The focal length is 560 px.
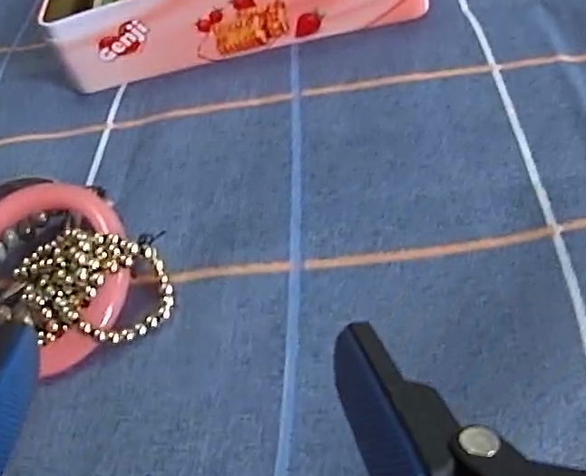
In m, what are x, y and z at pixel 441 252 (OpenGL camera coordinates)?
(0.050, -0.005, -0.184)

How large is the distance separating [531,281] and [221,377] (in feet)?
0.339

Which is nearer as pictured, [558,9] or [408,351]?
[408,351]

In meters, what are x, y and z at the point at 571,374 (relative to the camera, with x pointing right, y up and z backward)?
(0.084, -0.041, -0.147)

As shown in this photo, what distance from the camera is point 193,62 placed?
26.9 cm

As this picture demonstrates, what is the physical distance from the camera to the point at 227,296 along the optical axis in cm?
18.7

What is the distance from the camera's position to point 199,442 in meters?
0.157

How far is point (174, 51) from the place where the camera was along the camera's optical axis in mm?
262

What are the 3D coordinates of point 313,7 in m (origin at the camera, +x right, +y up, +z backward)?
(0.013, 0.110, -0.252)

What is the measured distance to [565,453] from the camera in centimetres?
13.4

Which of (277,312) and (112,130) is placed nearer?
(277,312)

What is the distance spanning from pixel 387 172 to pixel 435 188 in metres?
0.020

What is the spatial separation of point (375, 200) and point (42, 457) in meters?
0.145

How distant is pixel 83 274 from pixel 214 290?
0.148 feet

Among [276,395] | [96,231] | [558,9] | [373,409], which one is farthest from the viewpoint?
[558,9]

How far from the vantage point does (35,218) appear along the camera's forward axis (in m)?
0.205

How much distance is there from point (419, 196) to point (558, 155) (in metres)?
0.060

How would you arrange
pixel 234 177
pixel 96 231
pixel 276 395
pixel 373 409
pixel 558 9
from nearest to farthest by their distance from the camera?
pixel 373 409
pixel 276 395
pixel 96 231
pixel 234 177
pixel 558 9

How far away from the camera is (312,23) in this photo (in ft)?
0.850

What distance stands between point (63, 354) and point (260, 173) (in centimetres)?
10.1

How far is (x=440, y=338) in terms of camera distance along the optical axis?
0.165 metres

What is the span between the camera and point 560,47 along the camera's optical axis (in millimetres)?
229

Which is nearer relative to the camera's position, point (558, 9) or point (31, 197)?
point (31, 197)
